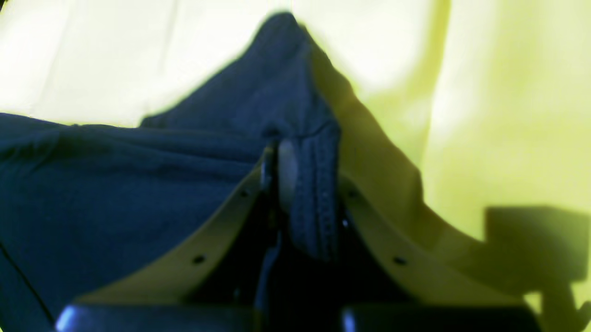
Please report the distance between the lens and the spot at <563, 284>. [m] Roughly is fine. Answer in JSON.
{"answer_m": 0.11}
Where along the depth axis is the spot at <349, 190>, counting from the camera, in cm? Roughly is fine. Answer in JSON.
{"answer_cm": 9}
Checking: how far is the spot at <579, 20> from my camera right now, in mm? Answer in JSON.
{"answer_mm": 127}
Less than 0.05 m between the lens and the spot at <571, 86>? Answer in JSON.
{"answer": false}
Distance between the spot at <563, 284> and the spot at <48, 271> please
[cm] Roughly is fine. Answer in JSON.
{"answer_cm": 34}
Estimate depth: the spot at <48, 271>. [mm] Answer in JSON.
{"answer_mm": 203}
